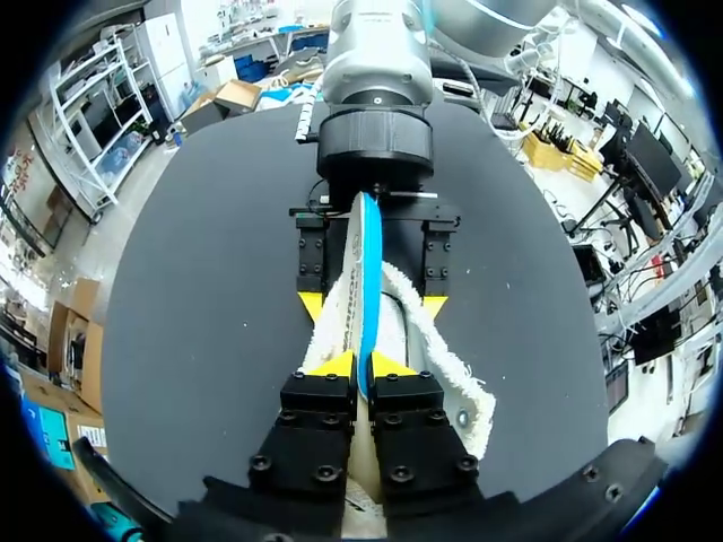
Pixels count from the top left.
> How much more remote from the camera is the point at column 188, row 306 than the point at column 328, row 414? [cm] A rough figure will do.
14 cm
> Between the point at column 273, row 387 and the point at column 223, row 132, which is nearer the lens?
the point at column 273, row 387
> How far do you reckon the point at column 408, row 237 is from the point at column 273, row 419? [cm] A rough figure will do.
22 cm
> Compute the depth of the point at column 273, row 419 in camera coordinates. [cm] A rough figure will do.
16 cm
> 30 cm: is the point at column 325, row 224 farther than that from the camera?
nope
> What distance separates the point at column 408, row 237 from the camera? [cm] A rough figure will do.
25 cm
